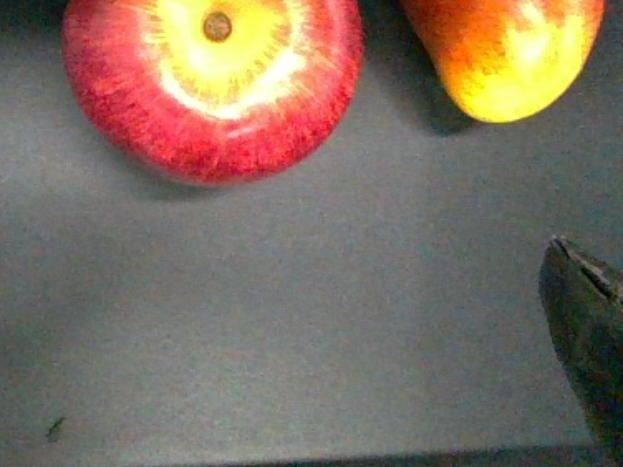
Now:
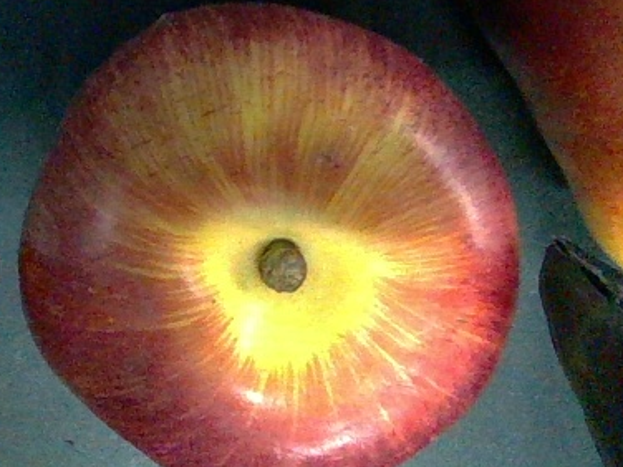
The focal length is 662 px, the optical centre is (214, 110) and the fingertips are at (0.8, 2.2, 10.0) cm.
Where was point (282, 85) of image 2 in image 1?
out of view
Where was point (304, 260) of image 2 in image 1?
[230, 23]
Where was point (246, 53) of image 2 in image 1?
out of view
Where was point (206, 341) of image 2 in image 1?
[172, 55]
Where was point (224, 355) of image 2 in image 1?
[182, 65]
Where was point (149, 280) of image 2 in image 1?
[139, 13]
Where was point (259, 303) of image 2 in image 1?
[203, 46]
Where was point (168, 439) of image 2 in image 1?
[147, 119]
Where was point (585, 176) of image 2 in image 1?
[431, 37]
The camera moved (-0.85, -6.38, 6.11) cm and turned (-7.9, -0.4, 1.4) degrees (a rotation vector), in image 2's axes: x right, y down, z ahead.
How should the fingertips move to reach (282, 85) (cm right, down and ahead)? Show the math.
Match in image 1: out of view, so can't triangulate
Depth by eye ≈ 8.7 cm
Right of the camera = (x - centre x) × depth / focal length = (282 - 214) × 8.7 / 662 = 0.9 cm
Down from the camera = (y - centre y) × depth / focal length = (85 - 110) × 8.7 / 662 = -0.3 cm
From the fingertips = (right, down, depth) - fingertips = (0.9, -0.3, 8.7) - (0.8, 2.2, 10.0) = (0.1, -2.5, -1.3) cm
Would the fingertips close on that exact spot? no
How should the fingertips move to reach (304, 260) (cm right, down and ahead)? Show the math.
Match in image 1: (230, 23)
Lens distortion: small
With the camera's turn undone = (230, 23) rotated by (7.9, 0.4, -1.4) degrees = (232, -73)
Shift in y = -73 - 260 = -333 px
Pixels from centre = -73 - 110 = -183 px
Depth = (focal length × move down - pixels from centre × move ahead) / shift = (662 × (-6.38) - (-183) × 6.11) / (-333) = (-4223.56 - (-1118.13)) / (-333) = -3105.43 / (-333) = 9.3 cm
Right of the camera = (x - centre x) × depth / focal length = (304 - 214) × 9.3 / 662 = 1.3 cm
Down from the camera = (y - centre y) × depth / focal length = (260 - 110) × 9.3 / 662 = 2.1 cm
From the fingertips = (right, down, depth) - fingertips = (1.3, 2.1, 9.3) - (0.8, 2.2, 10.0) = (0.5, -0.1, -0.7) cm
Would the fingertips close on that exact spot? yes
